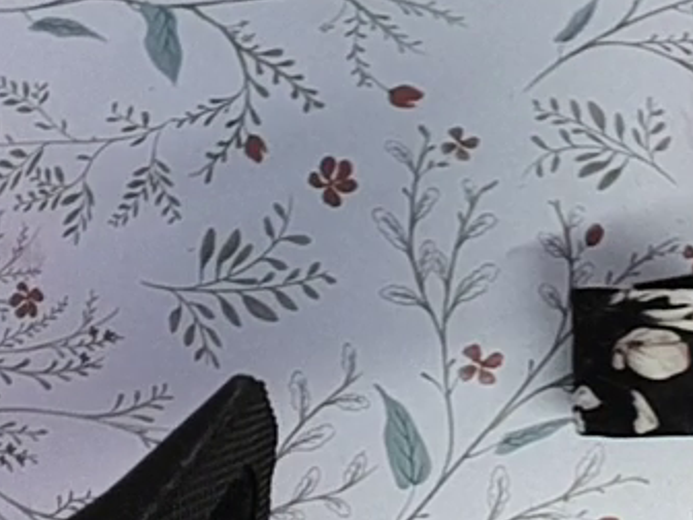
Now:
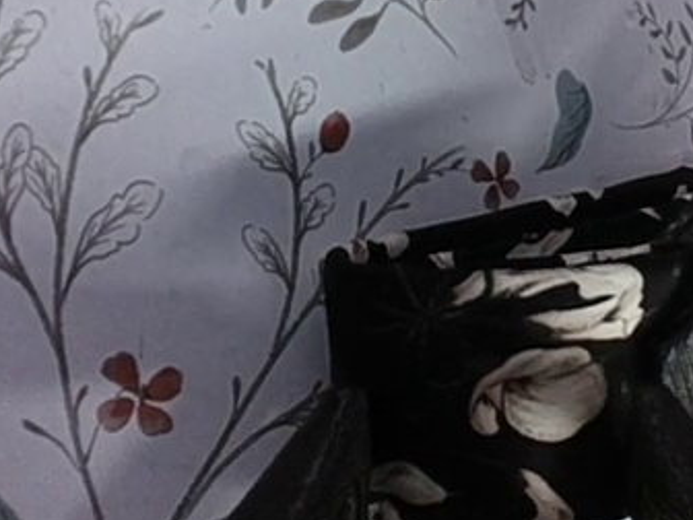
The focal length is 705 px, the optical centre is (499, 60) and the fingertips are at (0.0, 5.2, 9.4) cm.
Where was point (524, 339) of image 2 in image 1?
[639, 322]
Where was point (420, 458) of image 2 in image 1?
[590, 382]
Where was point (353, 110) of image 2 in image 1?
[606, 221]
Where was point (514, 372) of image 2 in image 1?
[633, 338]
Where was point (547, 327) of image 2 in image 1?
[651, 317]
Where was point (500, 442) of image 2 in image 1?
[624, 374]
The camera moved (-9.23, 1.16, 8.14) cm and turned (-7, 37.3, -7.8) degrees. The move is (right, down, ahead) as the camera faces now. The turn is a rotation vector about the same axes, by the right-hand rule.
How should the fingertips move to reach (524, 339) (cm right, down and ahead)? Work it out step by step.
Same point in image 1: (639, 322)
Lens distortion: large, but it has little effect on this depth
With the camera's turn undone = (639, 322) rotated by (7, -37.3, 7.8) degrees = (123, 231)
Disparity in x = 123 - 524 = -401 px
Pixels from centre = 123 - 499 = -376 px
Depth = (focal length * move right - pixels from centre * move ahead) / disparity = (705 * (-9.23) - (-376) * 8.14) / (-401) = (-6507.15 - (-3060.64)) / (-401) = -3446.51 / (-401) = 8.6 cm
Right of the camera ~ 0.3 cm
Down from the camera ~ 3.6 cm
Offset = (right, down, depth) - fingertips = (0.3, 3.6, 8.6) - (0.0, 5.2, 9.4) = (0.3, -1.6, -0.8) cm
Between the fingers? maybe
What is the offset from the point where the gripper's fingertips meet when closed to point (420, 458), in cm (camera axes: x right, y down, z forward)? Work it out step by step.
Same point in image 1: (590, 382)
Lens distortion: large, but it has little effect on this depth
With the camera's turn undone = (590, 382) rotated by (7, -37.3, 7.8) degrees = (54, 299)
Disparity in x = 54 - 420 = -366 px
Pixels from centre = 54 - 499 = -445 px
Depth = (focal length * move right - pixels from centre * move ahead) / disparity = (705 * (-9.23) - (-445) * 8.14) / (-366) = (-6507.15 - (-3622.3)) / (-366) = -2884.85 / (-366) = 7.9 cm
Right of the camera ~ -1.0 cm
Down from the camera ~ 5.0 cm
Offset = (right, down, depth) - fingertips = (-1.0, 5.0, 7.9) - (0.0, 5.2, 9.4) = (-1.0, -0.2, -1.5) cm
Between the fingers? yes
